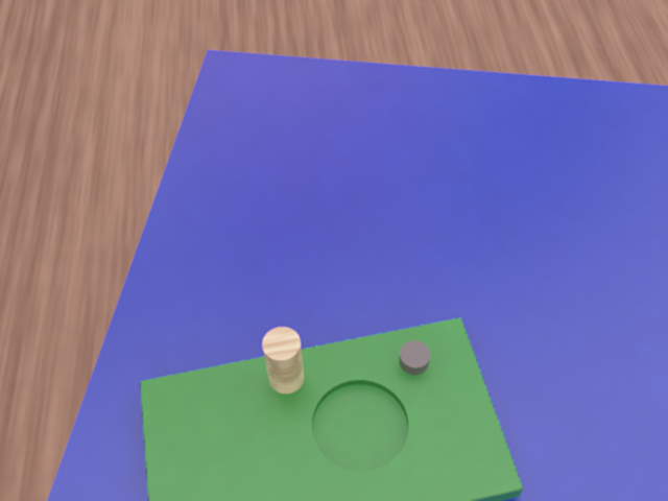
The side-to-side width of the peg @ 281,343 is 0.6 inches.
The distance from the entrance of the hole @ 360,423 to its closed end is 0.2 inches.
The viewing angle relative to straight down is 36°.
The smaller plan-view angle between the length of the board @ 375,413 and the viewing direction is 79°.
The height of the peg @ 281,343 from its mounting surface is 1.3 inches.
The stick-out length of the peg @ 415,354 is 0.3 inches.
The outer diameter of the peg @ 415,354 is 0.6 inches.
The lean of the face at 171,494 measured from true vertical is 90°.
